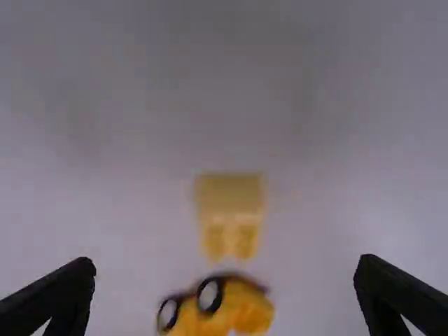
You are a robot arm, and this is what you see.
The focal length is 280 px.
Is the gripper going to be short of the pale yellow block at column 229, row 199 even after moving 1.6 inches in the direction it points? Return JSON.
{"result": true}

